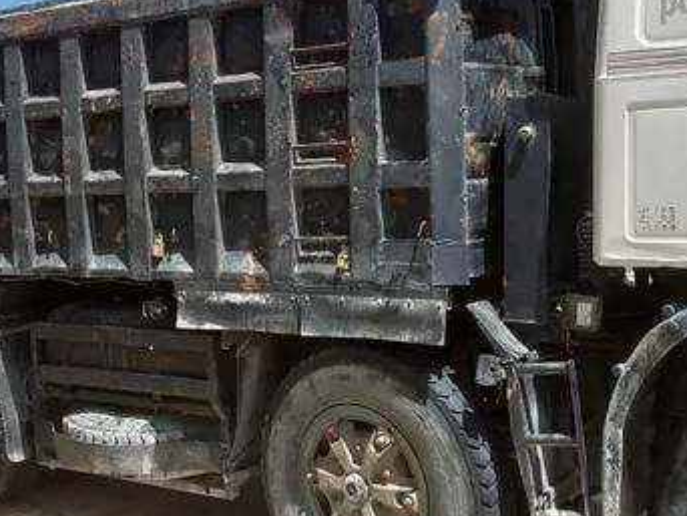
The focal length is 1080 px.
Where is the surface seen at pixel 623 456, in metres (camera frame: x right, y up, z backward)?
(0.98, -0.70, -3.89)

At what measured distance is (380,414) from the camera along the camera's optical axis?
4.41 meters

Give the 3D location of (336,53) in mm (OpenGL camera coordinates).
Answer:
(-30, 837, -4404)

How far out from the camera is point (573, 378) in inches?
159

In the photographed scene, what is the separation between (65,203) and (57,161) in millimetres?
241

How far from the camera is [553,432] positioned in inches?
165

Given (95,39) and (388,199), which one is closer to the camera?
(388,199)

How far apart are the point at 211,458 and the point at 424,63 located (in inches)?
83.7

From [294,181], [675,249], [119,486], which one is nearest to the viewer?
[675,249]

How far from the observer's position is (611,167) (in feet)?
12.7

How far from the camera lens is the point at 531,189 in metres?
4.15

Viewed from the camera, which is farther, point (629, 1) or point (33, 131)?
point (33, 131)

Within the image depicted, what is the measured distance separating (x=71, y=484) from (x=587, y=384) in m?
3.58

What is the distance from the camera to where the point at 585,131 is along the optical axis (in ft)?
14.8

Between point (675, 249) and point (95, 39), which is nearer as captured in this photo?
point (675, 249)

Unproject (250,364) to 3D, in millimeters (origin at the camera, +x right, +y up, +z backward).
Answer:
(-429, -488, -4916)

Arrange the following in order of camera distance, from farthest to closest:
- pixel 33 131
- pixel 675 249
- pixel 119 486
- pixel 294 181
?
pixel 119 486 → pixel 33 131 → pixel 294 181 → pixel 675 249

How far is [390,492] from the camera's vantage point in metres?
4.41

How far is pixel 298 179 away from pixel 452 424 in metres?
1.18

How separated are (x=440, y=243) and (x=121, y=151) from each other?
1814 millimetres

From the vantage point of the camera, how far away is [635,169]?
12.5ft

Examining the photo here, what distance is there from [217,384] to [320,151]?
127cm

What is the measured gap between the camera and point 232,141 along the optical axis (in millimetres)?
4759
